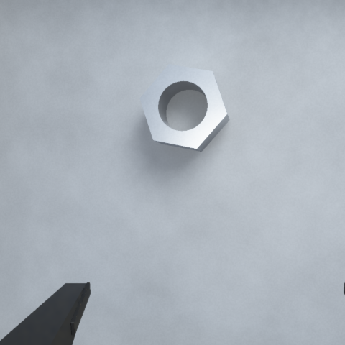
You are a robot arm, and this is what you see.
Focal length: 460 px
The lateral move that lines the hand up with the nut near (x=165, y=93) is 2.1 cm left.
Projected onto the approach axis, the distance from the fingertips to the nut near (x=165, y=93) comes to 9.2 cm.
